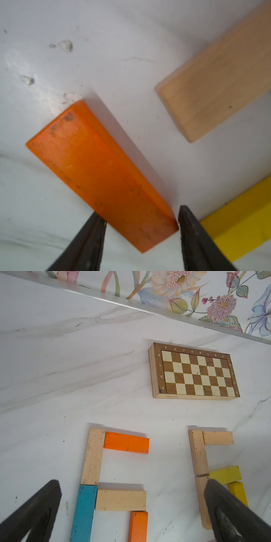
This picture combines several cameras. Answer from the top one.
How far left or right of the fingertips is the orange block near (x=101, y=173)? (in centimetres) Left 2.0 cm
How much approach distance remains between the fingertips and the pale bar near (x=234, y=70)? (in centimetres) 0.5 cm
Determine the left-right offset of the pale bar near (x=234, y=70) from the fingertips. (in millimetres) Right 39 mm
